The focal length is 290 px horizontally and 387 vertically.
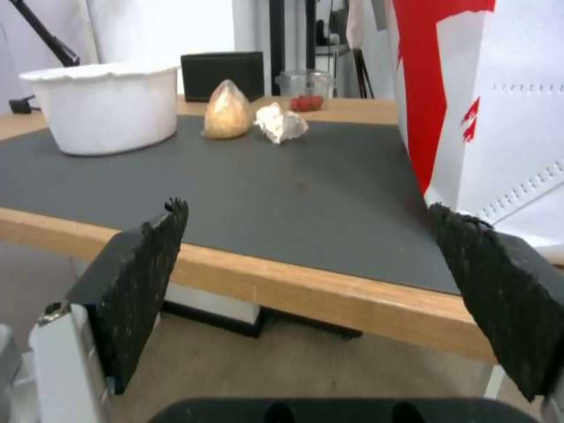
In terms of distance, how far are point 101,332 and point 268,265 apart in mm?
169

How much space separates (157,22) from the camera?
0.915 m

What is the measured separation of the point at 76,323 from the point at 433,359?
1309 millimetres

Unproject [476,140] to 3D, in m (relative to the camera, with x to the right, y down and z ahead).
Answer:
(0.139, -0.041, 0.205)

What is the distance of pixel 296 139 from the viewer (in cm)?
49.2

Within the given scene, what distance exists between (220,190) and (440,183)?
23.4 cm

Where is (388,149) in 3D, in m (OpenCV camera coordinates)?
(0.162, -0.076, 0.438)

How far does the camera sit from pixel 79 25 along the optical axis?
37.67 inches

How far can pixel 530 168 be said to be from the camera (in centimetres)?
19.7

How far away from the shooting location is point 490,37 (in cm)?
18.9

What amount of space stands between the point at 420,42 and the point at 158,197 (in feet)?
0.969

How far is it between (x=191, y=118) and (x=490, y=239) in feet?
2.087

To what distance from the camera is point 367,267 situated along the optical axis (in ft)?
0.749

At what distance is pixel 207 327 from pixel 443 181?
1.226 m

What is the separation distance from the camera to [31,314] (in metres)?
1.067

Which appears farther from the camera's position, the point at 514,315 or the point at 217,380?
the point at 217,380

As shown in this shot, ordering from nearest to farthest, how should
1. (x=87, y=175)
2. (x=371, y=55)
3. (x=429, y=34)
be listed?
1. (x=429, y=34)
2. (x=87, y=175)
3. (x=371, y=55)

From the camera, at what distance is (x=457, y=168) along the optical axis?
0.709 ft

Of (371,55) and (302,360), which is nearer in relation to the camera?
(302,360)

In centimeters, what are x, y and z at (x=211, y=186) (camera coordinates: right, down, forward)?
(-8.8, -2.7, 35.7)

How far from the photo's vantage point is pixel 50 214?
12.69 inches

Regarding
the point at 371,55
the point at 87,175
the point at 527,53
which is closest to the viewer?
the point at 527,53
